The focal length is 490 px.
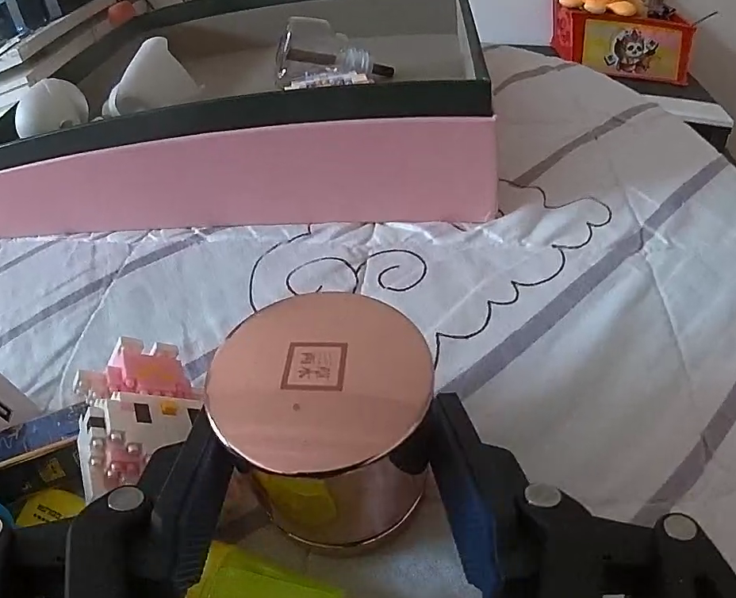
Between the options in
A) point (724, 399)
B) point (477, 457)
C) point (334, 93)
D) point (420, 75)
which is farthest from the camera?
point (420, 75)

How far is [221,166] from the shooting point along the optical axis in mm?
180

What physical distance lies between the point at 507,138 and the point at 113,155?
0.181 meters

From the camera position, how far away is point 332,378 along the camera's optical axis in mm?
91

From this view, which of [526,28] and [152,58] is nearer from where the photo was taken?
[152,58]

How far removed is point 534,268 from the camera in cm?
16.4

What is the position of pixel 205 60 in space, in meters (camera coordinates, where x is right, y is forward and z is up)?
(-0.132, 0.354, 0.197)

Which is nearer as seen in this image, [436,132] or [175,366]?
[175,366]

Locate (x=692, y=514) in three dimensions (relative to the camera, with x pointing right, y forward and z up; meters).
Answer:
(0.086, 0.098, -0.056)

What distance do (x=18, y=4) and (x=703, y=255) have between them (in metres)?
1.308

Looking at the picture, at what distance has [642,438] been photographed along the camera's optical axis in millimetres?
116

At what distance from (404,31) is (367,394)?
0.330 m

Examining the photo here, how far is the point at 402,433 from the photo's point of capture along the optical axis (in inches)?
3.30

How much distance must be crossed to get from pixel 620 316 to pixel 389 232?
0.091 m

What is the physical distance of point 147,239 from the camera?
20.5cm

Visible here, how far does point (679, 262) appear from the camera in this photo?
0.155 meters

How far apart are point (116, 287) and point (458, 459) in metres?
0.159

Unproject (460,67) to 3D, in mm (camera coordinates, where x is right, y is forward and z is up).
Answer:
(61, 281, 145)

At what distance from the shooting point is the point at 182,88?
9.94 inches

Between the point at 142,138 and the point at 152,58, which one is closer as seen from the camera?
the point at 142,138

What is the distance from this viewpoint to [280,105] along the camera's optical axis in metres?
0.160

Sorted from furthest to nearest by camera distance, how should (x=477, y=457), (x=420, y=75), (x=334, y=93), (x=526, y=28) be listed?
(x=526, y=28), (x=420, y=75), (x=334, y=93), (x=477, y=457)

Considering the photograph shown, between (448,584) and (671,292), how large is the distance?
0.393 feet
